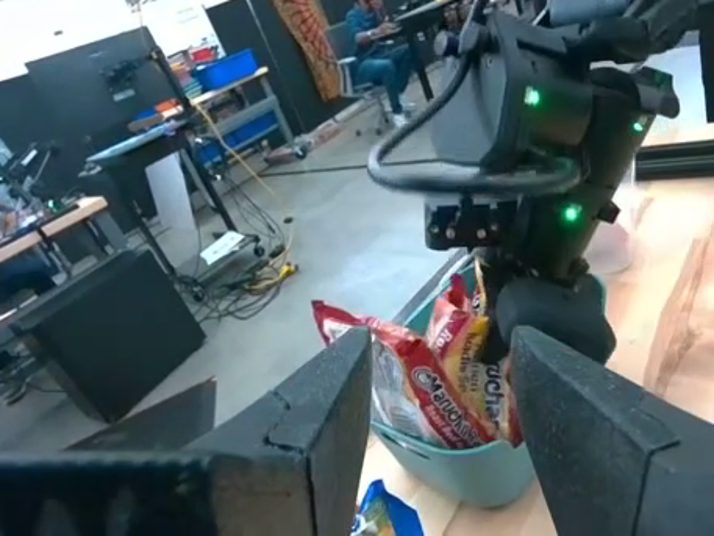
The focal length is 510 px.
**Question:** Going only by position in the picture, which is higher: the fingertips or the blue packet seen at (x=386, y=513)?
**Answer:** The fingertips.

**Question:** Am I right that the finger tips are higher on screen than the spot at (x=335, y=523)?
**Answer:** Yes.

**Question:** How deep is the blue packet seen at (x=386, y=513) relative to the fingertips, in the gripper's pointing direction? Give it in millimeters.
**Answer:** 95 millimeters.

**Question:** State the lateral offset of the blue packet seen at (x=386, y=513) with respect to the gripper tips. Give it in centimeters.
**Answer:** Left: 1.5 centimeters.

